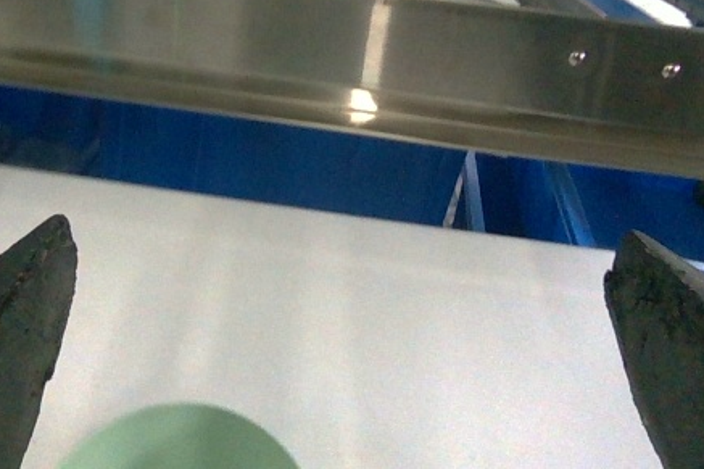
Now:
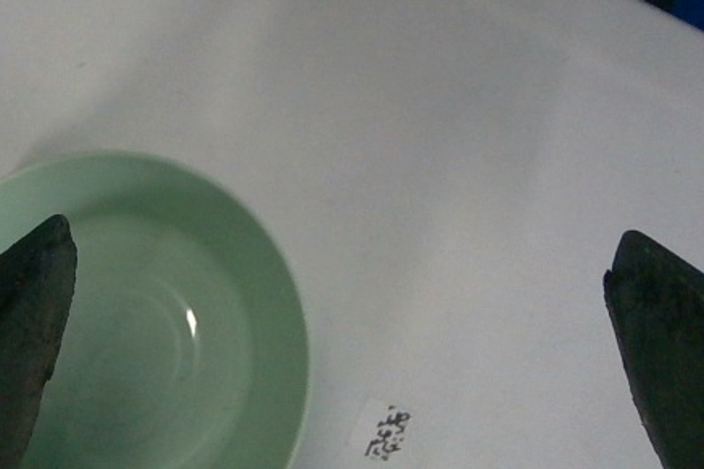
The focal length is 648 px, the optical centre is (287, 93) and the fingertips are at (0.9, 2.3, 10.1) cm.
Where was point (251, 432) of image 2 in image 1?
out of view
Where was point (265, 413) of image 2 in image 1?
out of view
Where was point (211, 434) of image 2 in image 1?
out of view
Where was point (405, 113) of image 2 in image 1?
[336, 351]
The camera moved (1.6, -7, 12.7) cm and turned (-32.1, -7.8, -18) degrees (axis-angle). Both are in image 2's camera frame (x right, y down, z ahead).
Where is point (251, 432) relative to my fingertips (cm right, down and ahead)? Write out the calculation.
In image 1: out of view, so can't triangulate
Depth: about 20.5 cm
Right of the camera = (x - centre x) * depth / focal length = (251 - 287) * 20.5 / 648 = -1.1 cm
Down from the camera = (y - centre y) * depth / focal length = (432 - 93) * 20.5 / 648 = 10.7 cm
From the fingertips = (right, down, depth) - fingertips = (-1.1, 10.7, 20.5) - (0.9, 2.3, 10.1) = (-2.0, 8.4, 10.4) cm
Would the fingertips close on that exact spot? no
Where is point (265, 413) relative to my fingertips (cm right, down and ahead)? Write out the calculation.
In image 1: out of view, so can't triangulate
Depth: about 20.4 cm
Right of the camera = (x - centre x) * depth / focal length = (265 - 287) * 20.4 / 648 = -0.7 cm
Down from the camera = (y - centre y) * depth / focal length = (413 - 93) * 20.4 / 648 = 10.1 cm
From the fingertips = (right, down, depth) - fingertips = (-0.7, 10.1, 20.4) - (0.9, 2.3, 10.1) = (-1.6, 7.8, 10.3) cm
Would the fingertips close on that exact spot? no
